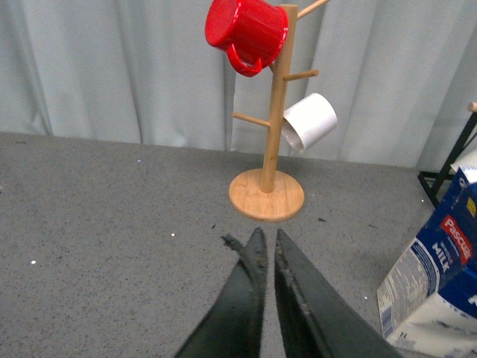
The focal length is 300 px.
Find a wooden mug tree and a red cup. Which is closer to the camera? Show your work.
Wooden mug tree: at (265, 194), depth: about 50.9 cm
Red cup: at (249, 29), depth: about 31.4 cm
Comparison: 31.4 < 50.9
Answer: red cup
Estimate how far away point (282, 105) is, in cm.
41.8
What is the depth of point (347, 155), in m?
0.623
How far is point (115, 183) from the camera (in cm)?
53.4
